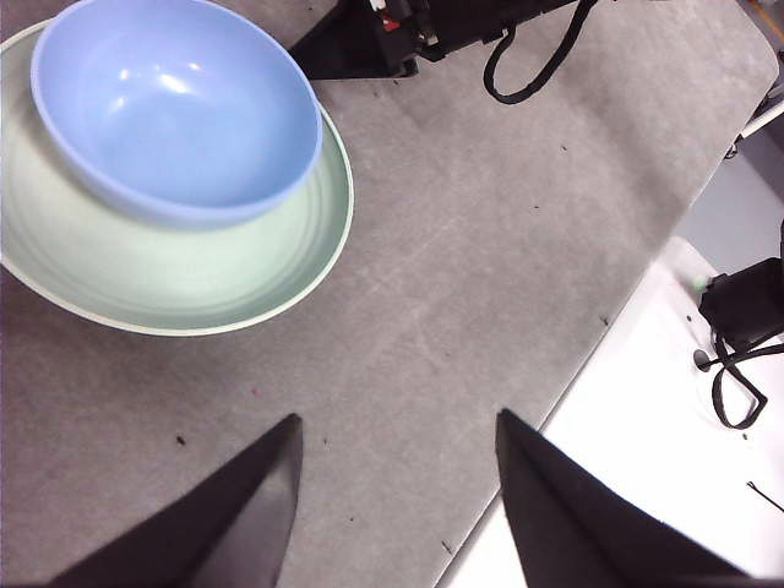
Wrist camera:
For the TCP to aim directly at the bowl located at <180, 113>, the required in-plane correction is 0.125 m to the left and 0.057 m up.
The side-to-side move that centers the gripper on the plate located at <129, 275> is 0.137 m to the left.
